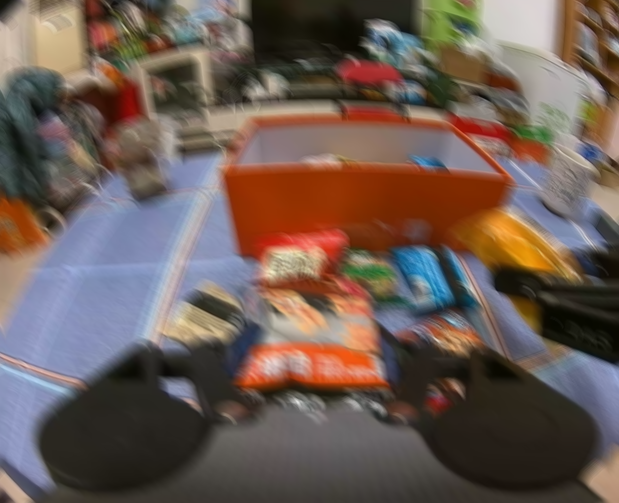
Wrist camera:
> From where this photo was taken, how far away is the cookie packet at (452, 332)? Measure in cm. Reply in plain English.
20 centimeters or so.
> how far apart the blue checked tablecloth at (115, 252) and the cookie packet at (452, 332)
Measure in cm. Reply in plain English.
They're about 40 centimeters apart.
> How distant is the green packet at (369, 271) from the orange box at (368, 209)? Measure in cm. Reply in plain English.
About 6 centimeters.
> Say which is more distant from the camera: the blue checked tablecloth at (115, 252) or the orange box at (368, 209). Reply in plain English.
Looks like the blue checked tablecloth.
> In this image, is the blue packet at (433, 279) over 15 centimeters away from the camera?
Yes
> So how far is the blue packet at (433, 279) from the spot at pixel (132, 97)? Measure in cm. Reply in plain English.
Roughly 189 centimeters in a straight line.
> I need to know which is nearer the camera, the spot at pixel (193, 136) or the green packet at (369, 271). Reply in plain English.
The green packet at (369, 271) is closer.
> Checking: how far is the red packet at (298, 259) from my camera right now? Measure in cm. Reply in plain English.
Estimated at 25 centimeters.
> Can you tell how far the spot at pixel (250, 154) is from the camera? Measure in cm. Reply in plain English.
That's 34 centimeters.
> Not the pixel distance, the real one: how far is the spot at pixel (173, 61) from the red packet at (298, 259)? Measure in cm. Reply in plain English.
Around 170 centimeters, point to point.
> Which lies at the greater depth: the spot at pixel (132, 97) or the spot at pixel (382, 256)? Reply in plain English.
I'd go with the spot at pixel (132, 97).
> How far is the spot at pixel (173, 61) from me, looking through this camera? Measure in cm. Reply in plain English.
Looks like 122 centimeters.
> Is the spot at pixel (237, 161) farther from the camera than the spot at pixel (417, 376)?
Yes
